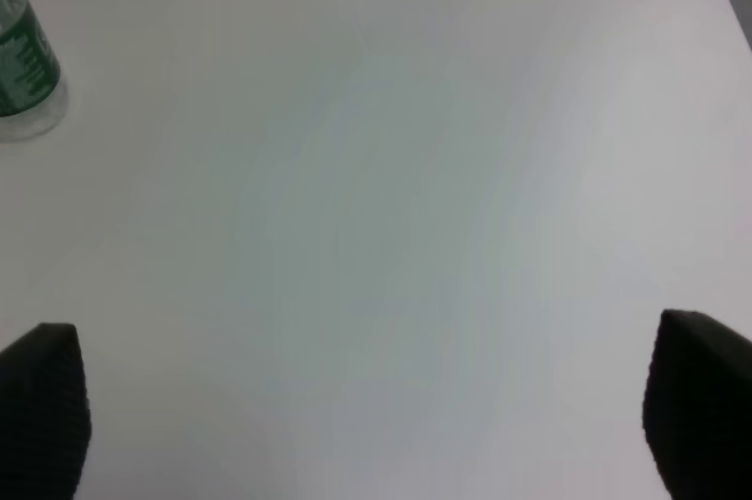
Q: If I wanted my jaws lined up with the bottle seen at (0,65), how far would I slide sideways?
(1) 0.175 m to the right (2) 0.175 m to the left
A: (2) 0.175 m to the left
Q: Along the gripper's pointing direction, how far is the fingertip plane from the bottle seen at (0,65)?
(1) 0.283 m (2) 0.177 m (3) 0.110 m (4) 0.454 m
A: (1) 0.283 m
